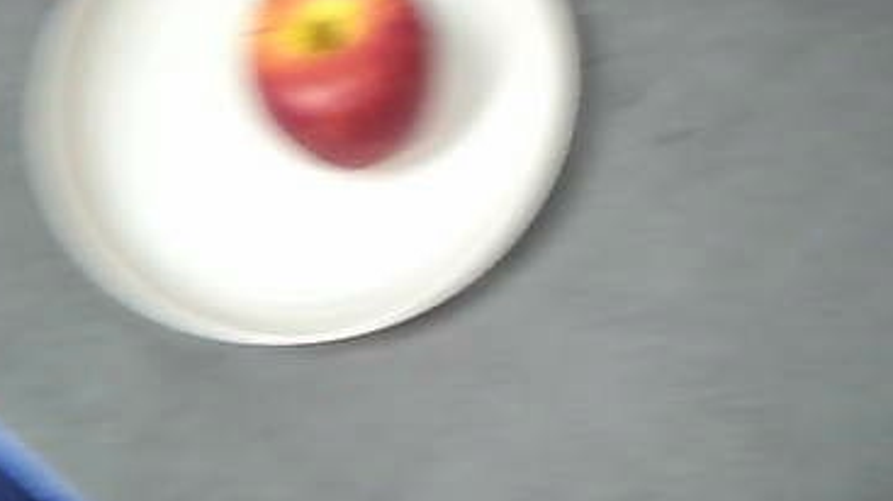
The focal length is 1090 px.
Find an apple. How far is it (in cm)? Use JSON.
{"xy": [341, 57], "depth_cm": 37.8}
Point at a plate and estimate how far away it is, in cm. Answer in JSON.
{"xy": [178, 169], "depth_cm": 43.5}
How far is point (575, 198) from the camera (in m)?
0.429
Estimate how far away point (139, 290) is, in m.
0.412
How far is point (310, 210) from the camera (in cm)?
42.8
